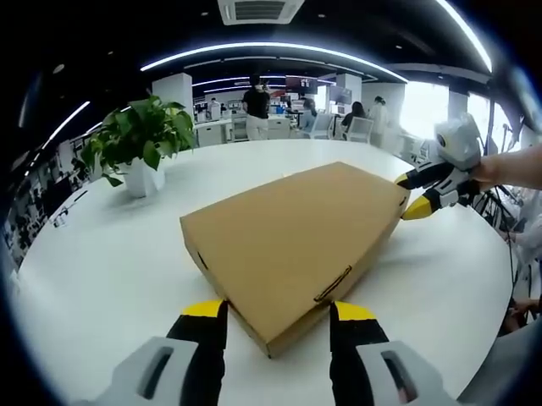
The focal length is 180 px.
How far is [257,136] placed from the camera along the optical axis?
253.8 cm

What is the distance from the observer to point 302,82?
2.387 meters

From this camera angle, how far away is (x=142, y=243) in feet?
0.883

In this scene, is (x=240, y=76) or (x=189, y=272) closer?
(x=189, y=272)

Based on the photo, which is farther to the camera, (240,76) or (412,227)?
(240,76)

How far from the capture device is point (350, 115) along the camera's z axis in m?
2.372

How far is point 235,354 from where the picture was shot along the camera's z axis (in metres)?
0.140

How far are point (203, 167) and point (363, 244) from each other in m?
0.621

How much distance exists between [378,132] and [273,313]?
353.7cm

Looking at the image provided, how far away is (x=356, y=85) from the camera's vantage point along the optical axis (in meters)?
4.020

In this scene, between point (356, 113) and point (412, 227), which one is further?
point (356, 113)

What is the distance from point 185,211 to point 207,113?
5474 millimetres

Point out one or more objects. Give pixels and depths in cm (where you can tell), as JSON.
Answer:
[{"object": "white round table", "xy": [102, 271]}, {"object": "potted plant", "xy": [140, 144], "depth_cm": 31.7}]

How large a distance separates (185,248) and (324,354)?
0.255 m

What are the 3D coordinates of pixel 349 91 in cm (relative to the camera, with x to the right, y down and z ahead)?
(142.1, -261.8, 271.3)

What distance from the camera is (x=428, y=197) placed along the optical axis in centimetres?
18.7

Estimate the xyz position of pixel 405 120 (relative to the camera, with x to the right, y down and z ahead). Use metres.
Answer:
(3.272, -2.605, 3.219)

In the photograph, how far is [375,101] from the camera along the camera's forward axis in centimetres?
236.3
